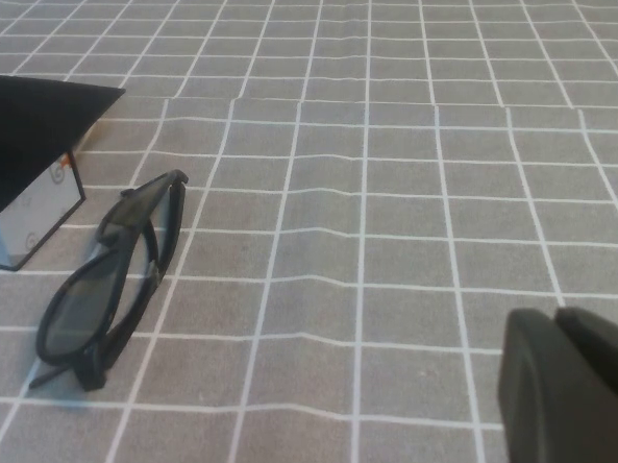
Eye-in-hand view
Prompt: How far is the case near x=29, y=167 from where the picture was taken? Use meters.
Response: approx. 0.341 m

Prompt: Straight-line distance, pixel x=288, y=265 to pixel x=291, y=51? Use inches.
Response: approx. 11.0 in

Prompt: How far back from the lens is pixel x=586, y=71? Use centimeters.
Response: approx. 51.5 cm

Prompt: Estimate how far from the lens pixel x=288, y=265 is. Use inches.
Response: approx. 13.1 in

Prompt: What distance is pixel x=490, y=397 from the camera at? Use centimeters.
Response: approx. 26.8 cm

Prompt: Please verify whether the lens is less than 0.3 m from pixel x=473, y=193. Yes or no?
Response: no

